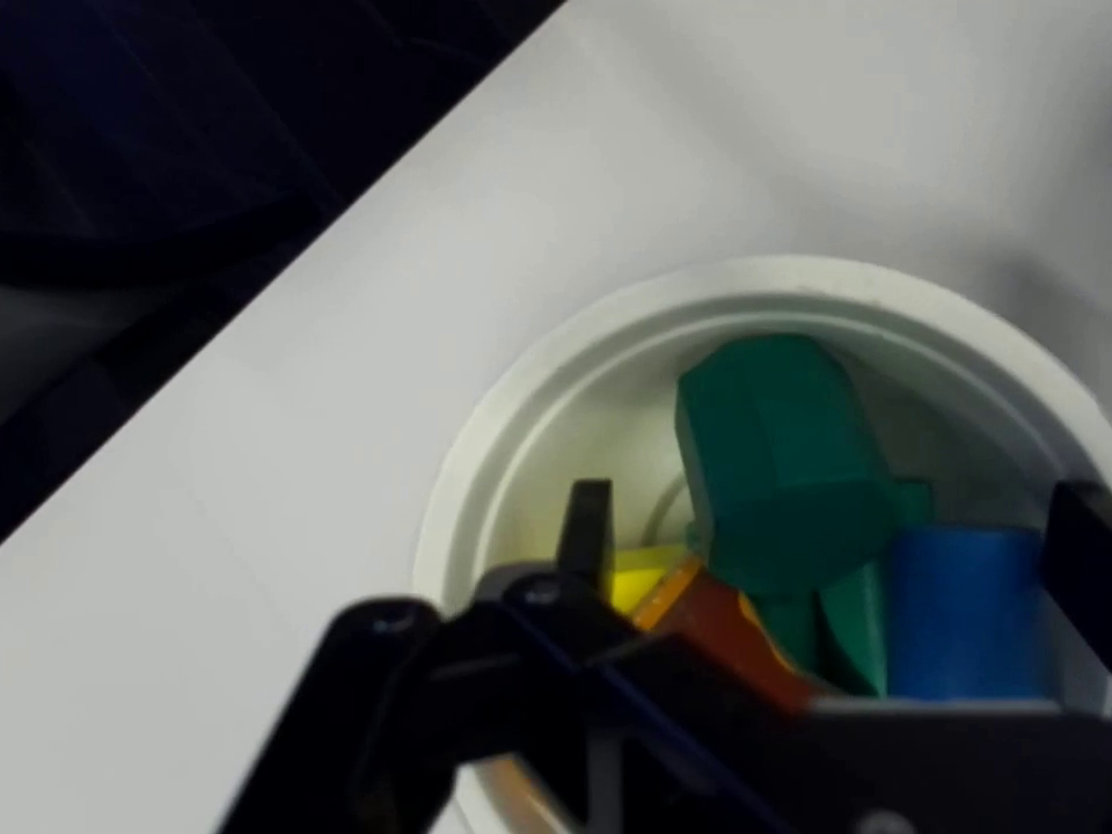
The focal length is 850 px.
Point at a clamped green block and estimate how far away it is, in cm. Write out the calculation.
Location: (781, 455)
Edges: (760, 337), (812, 590)
Apparent size = √((812 − 760)² + (590 − 337)²) = 258 px
Real size ≈ 5.2 cm
Distance = focal length × real size / apparent size = 850 × 5.2 / 258 = 17.1 cm
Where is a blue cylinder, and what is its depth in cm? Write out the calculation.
Location: (966, 633)
Edges: (887, 613), (1040, 611)
Apparent size = √((1040 − 887)² + (613 − 611)²) = 153 px
Real size ≈ 2.8 cm
Distance = focal length × real size / apparent size = 850 × 2.8 / 153 = 15.6 cm
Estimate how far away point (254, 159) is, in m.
1.13
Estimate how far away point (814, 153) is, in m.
0.22
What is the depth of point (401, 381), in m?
0.25
